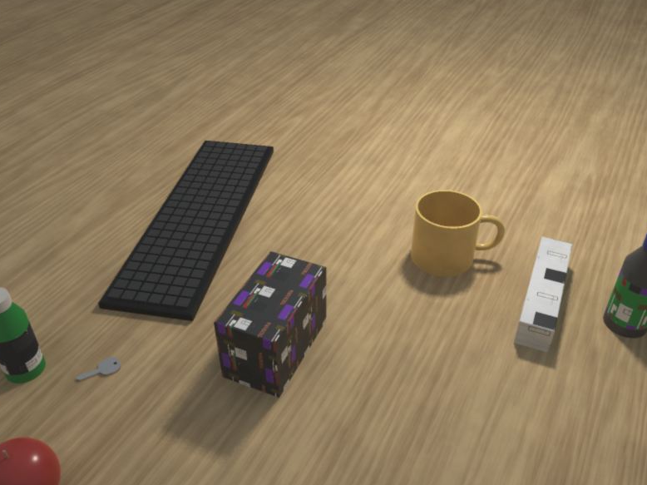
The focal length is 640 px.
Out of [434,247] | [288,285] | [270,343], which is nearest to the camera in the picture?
[270,343]

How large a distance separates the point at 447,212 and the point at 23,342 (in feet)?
1.92

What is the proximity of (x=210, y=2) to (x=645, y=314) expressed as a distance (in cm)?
145.9

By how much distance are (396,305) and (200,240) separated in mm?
301

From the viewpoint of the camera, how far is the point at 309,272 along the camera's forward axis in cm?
76.8

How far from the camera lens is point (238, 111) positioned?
1291 mm

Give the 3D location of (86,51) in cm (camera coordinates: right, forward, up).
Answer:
(-56.8, 153.5, 45.6)

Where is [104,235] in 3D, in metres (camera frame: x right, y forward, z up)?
(-0.334, 0.976, 0.010)

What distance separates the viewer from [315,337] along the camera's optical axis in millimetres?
809

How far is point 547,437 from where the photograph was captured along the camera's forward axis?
69.6cm

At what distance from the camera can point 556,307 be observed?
31.41 inches

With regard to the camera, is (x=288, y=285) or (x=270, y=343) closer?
(x=270, y=343)

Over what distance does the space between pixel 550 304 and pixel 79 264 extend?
0.65m

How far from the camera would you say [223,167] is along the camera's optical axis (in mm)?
1099

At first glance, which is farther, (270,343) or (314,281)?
(314,281)

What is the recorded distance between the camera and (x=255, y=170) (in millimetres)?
1092

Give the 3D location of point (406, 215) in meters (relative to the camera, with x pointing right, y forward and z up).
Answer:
(0.131, 1.015, 0.043)

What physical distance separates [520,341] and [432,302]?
0.406ft

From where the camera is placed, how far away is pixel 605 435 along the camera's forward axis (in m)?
0.70

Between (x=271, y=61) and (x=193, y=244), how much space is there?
2.278 feet

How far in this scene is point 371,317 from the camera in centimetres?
83.9

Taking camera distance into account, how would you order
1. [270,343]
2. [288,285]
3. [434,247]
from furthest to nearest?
[434,247]
[288,285]
[270,343]
